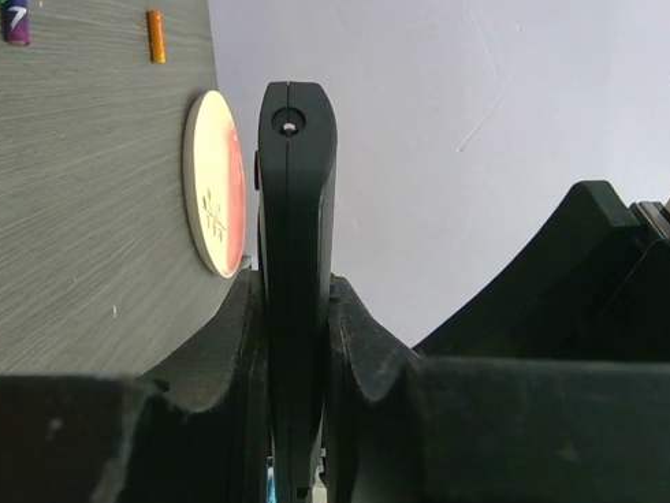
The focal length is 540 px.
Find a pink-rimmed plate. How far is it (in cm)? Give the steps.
Pixel: (219, 182)
Edges: (209, 90), (219, 275)
Span in pixels = sqrt((219 - 209)**2 + (275 - 90)**2) = 185 px
Real span ~ 19.9 cm
Depth = focal length * real span / span in pixels = 540 * 19.9 / 185 = 58.1 cm
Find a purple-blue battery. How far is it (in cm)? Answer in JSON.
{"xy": [14, 2], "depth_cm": 26.2}
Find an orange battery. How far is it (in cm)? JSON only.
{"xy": [155, 34], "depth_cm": 45.0}
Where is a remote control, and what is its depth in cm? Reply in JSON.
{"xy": [297, 192], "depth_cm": 8.5}
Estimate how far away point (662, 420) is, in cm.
3.3
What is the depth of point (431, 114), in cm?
70.0
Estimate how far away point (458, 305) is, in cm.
77.3
